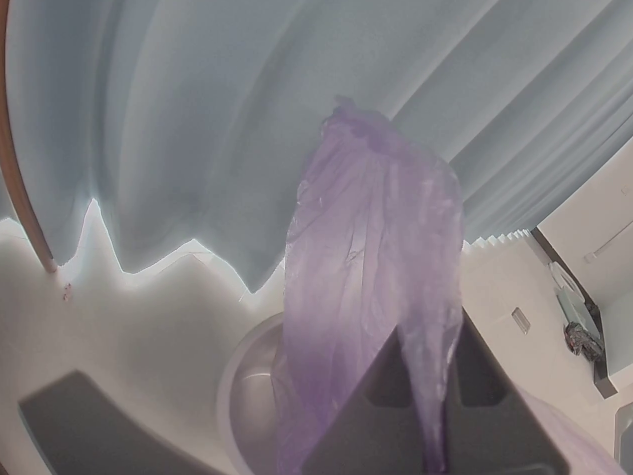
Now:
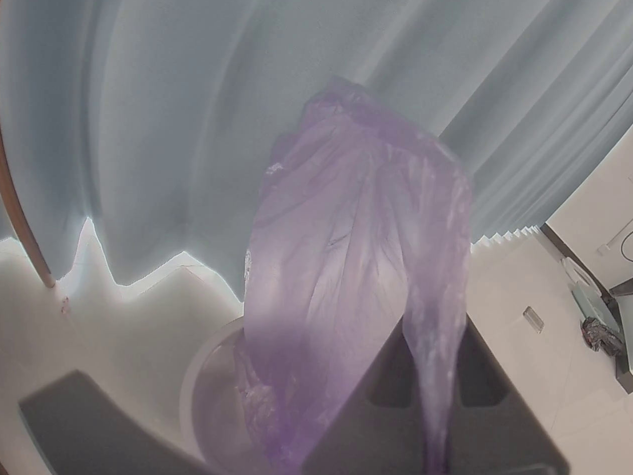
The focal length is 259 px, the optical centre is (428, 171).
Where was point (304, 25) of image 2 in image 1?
[357, 28]
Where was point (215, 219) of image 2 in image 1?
[235, 212]
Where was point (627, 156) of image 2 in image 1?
[622, 169]
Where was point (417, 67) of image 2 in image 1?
[451, 76]
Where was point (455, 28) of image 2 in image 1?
[492, 42]
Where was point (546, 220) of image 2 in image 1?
[537, 224]
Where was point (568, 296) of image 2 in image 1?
[553, 300]
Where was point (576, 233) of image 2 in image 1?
[565, 239]
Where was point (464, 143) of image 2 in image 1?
[481, 153]
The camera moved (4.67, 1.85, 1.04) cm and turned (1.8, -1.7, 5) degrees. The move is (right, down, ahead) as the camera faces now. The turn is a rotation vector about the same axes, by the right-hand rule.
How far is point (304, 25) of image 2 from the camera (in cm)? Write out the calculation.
Match in image 1: (357, 28)
Lens distortion: too large to triangulate
Estimated depth ~ 20.9 cm
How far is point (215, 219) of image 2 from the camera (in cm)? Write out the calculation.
Match in image 1: (235, 212)
Lens distortion: too large to triangulate
Estimated depth ~ 27.9 cm
